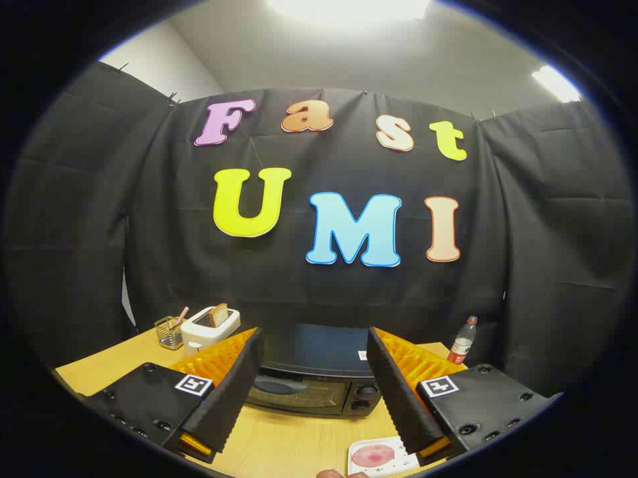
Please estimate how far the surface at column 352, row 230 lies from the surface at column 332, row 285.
23.8 centimeters
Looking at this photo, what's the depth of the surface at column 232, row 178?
77.8 centimeters
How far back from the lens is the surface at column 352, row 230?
76.3 centimeters
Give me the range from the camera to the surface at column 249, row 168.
78.6 centimeters
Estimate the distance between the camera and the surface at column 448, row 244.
75.5 centimeters
